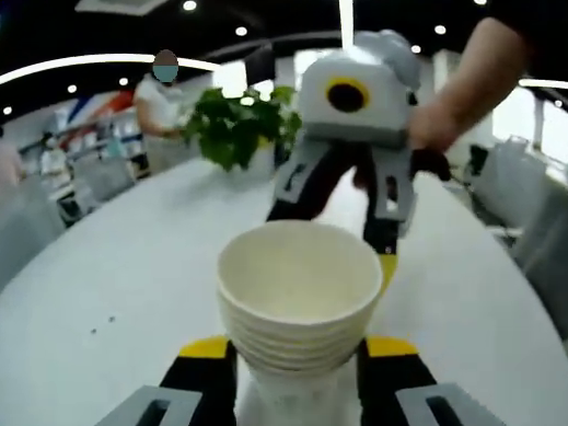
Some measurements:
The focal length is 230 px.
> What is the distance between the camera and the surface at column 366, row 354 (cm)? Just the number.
8.1
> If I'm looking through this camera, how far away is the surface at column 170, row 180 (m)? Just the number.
0.880
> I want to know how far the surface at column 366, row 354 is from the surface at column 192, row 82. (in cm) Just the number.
628.9
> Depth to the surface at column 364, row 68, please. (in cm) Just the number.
11.1
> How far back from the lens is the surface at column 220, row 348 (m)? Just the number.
0.088
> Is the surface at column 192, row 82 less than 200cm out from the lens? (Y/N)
N
